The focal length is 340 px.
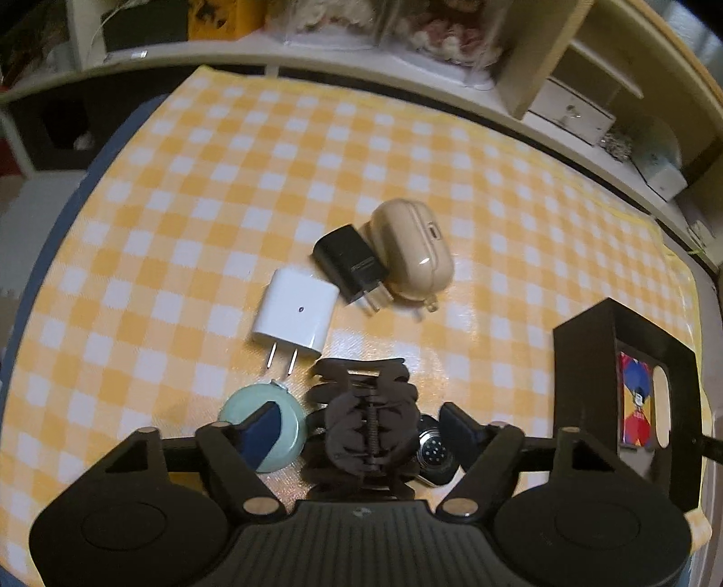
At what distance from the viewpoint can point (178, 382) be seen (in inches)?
7.07

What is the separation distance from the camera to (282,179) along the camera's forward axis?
244 millimetres

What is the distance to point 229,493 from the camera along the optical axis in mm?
65

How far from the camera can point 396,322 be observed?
231 millimetres

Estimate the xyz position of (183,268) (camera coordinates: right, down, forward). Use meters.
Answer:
(-0.117, -0.041, 0.200)

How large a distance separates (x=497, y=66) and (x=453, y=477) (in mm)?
590

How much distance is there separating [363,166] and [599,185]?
44.5 cm

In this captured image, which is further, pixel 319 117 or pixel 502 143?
pixel 502 143

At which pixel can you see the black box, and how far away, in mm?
[583, 357], 223 mm

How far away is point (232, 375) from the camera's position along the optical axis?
192 millimetres

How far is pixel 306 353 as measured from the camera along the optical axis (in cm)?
19.4

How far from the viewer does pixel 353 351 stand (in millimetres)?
216

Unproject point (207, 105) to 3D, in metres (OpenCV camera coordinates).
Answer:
(-0.147, -0.216, 0.247)

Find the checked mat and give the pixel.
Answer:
[190, 190]

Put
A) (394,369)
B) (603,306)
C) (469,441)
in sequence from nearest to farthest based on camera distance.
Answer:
(469,441) < (394,369) < (603,306)

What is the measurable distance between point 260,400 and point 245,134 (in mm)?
228

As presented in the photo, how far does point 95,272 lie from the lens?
0.177 m

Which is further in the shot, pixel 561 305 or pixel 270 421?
pixel 561 305

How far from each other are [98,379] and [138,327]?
43 millimetres
